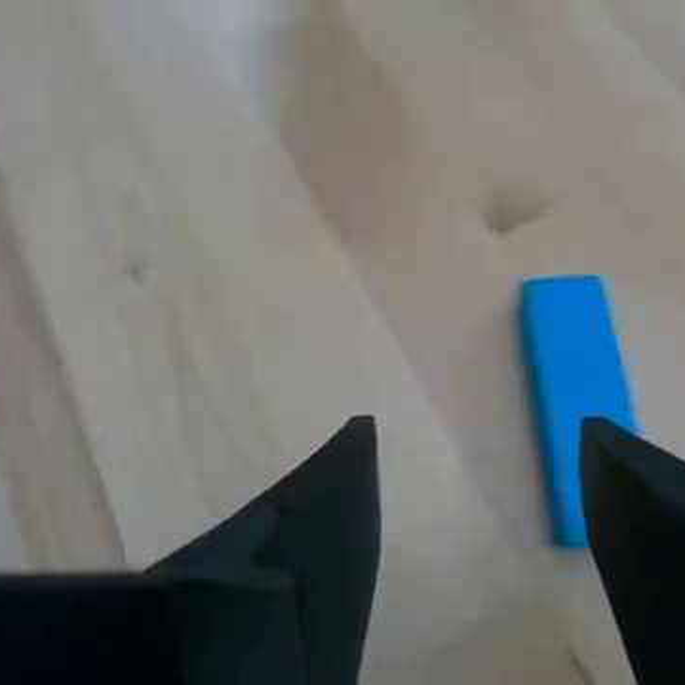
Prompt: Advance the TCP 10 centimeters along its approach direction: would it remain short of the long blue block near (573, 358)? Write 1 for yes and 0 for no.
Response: 0

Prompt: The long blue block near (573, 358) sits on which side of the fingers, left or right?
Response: right

